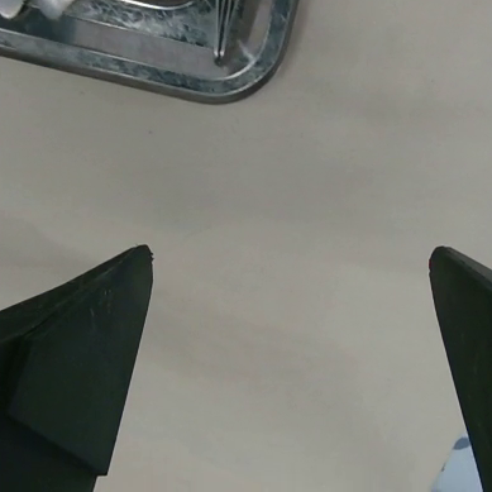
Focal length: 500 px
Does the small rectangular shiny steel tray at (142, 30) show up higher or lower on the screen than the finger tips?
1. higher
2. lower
1
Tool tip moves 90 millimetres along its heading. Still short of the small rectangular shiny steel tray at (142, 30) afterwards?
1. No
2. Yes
2
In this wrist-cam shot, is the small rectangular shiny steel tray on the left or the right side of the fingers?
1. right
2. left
2
